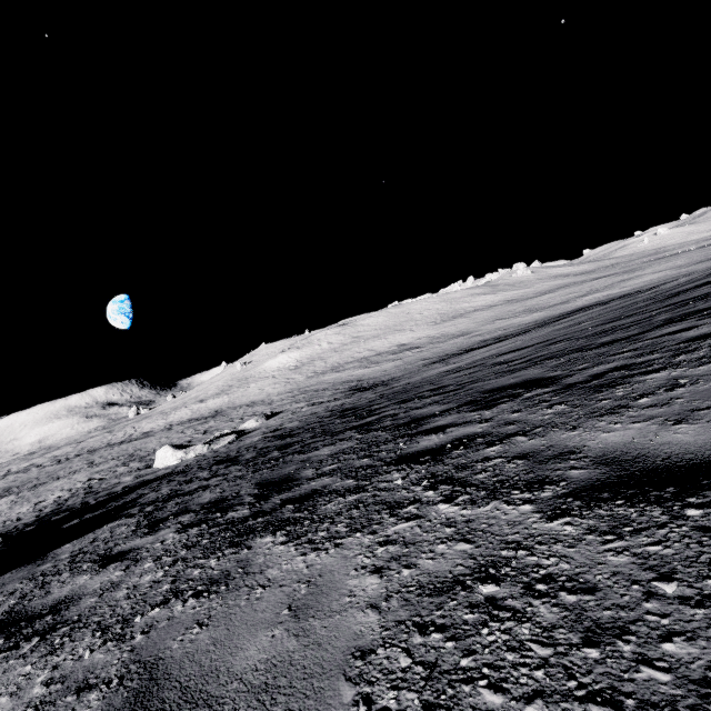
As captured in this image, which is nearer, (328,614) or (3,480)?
(328,614)

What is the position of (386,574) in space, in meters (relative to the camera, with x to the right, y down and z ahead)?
(0.16, 1.17, 1.89)

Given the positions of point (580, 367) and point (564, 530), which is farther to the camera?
point (580, 367)

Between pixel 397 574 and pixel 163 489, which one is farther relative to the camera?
pixel 163 489

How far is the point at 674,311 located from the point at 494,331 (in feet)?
103

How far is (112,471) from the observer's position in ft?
89.2

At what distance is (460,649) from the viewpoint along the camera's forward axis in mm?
1285

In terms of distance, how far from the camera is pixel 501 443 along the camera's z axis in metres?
3.27

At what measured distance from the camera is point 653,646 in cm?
107

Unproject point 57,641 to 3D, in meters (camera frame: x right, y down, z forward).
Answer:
(-2.07, 1.98, 2.46)

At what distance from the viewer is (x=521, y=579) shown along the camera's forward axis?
152 cm

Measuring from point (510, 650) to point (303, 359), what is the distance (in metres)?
67.7

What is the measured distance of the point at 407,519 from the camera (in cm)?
243

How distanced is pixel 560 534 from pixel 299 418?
1923 centimetres

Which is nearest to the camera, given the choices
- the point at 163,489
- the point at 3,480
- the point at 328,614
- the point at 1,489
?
the point at 328,614

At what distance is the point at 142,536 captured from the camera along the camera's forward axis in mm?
4730

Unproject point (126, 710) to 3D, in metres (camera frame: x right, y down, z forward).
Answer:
(-1.01, 1.57, 1.57)

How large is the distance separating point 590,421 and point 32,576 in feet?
22.8

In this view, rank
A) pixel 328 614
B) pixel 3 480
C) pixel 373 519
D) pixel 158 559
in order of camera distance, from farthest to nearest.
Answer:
1. pixel 3 480
2. pixel 158 559
3. pixel 373 519
4. pixel 328 614

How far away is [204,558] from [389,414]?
520cm

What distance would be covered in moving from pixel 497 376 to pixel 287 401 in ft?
98.7

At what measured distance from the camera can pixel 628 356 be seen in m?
4.99

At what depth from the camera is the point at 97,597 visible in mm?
3051
